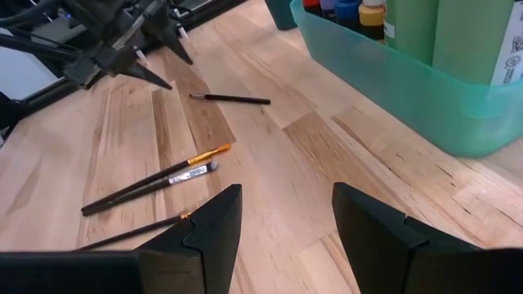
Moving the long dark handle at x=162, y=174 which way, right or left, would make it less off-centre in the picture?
right
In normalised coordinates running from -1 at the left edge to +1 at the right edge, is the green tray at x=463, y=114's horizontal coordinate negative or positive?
positive
